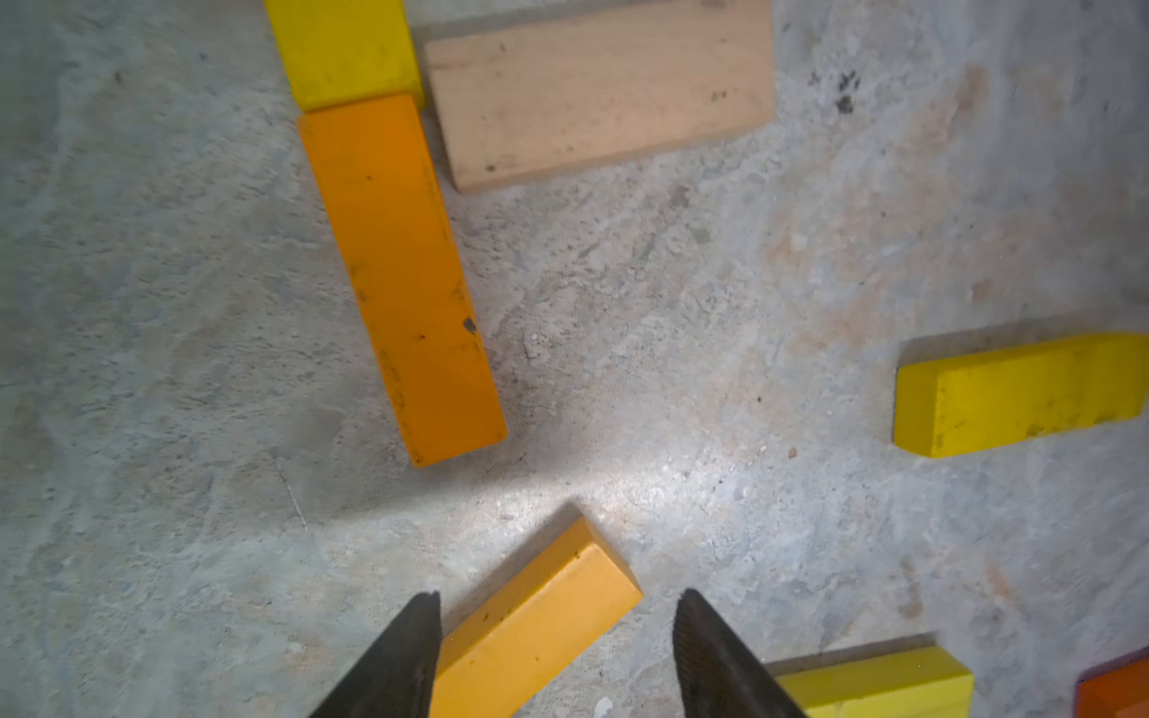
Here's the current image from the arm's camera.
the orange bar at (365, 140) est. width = 27 millimetres
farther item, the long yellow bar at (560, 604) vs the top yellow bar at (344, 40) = the long yellow bar
